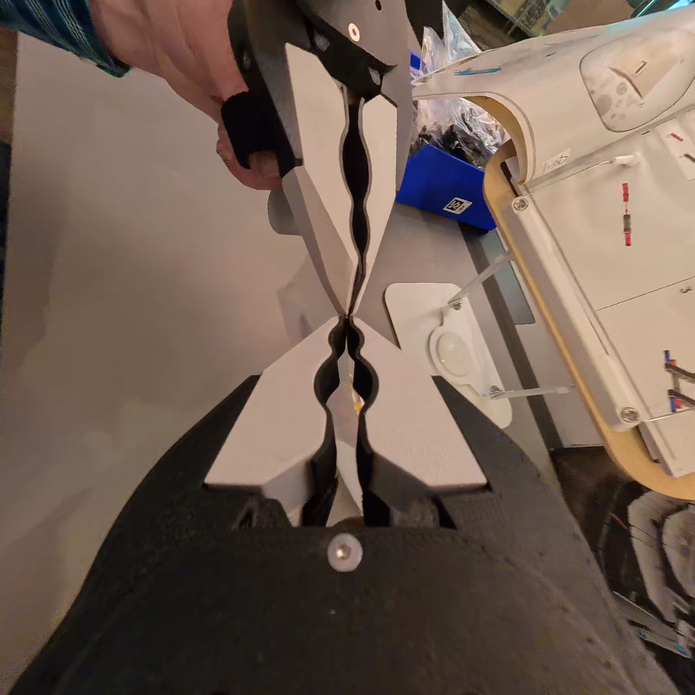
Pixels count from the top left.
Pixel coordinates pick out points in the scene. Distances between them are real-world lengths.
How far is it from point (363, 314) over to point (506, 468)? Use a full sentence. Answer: Point (363, 314) and point (506, 468) sit about 31.0cm from each other.
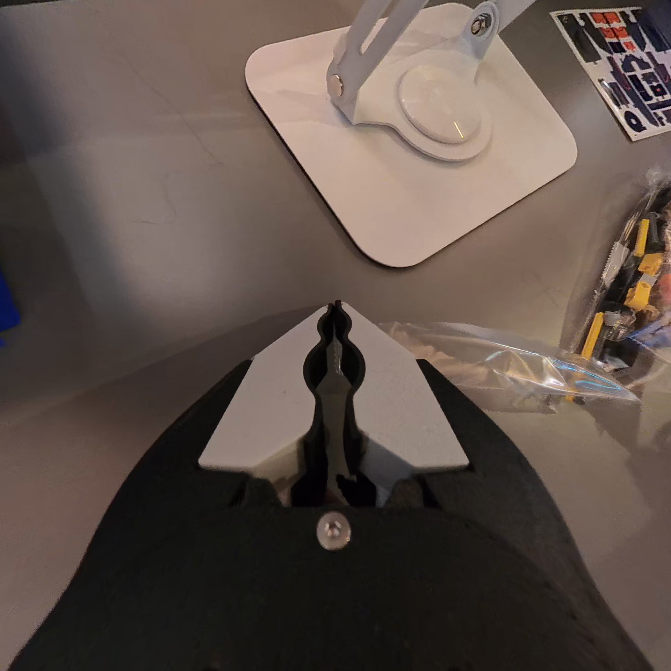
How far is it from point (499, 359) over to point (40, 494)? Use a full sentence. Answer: Point (499, 359) and point (40, 494) sit about 22.9cm from each other.
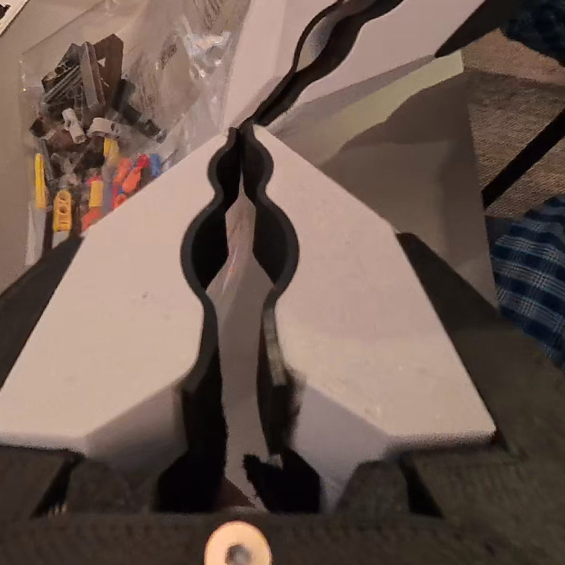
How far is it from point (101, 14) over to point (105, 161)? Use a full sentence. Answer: Point (101, 14) and point (105, 161) sit about 13.4cm from each other.
